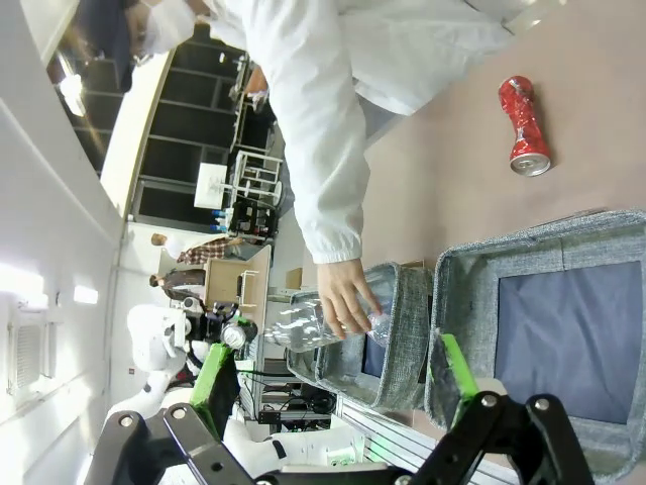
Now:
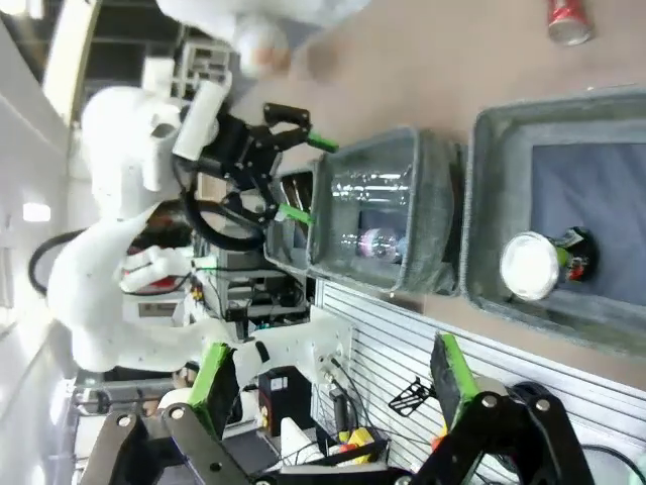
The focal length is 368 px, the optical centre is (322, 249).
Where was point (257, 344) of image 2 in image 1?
[274, 442]
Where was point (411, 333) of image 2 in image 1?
[415, 444]
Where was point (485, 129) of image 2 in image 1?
[451, 267]
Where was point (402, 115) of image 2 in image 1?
[402, 246]
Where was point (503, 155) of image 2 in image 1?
[473, 287]
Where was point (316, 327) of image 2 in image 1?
[332, 434]
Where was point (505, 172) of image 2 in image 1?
[475, 302]
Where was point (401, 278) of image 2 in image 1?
[379, 397]
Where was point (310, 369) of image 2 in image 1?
hidden
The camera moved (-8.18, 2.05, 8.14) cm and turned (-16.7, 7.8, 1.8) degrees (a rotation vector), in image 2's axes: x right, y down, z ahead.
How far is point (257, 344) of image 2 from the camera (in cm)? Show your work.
Match in image 1: (274, 442)
Lens distortion: too large to triangulate
Depth by eye: about 92.9 cm
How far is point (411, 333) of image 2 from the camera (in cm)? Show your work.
Match in image 1: (415, 444)
Lens distortion: too large to triangulate
Depth by eye: about 78.1 cm
